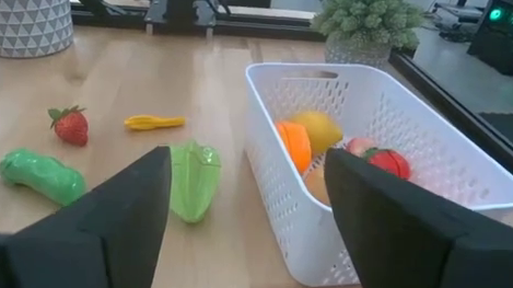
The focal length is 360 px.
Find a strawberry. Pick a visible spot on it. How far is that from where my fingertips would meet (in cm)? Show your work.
Where the fingertips would meet: at (244, 172), depth ~ 10.9 cm
Strawberry: at (69, 123), depth ~ 34.9 cm
Forward = object depth - fingertip depth = 34.9 - 10.9 = 24.0 cm
Right of the fingertips ~ -14.9 cm
Down from the fingertips ~ -0.7 cm
Total distance = sqrt(forward**2 + right**2 + down**2) = sqrt(24.0**2 + (-14.9)**2 + (-0.7)**2) = 28.3 cm
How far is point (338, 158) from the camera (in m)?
0.10
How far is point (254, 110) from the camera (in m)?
0.31
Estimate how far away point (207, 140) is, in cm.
38.4
